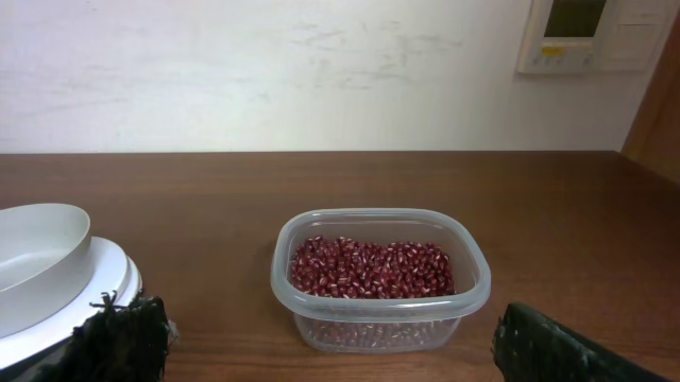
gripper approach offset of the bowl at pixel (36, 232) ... 18.5 cm.
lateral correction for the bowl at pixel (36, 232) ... Left.
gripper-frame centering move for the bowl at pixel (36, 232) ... 26.6 cm left and 8.8 cm down.
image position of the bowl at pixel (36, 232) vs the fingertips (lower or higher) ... Higher.
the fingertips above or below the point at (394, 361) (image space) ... Above.
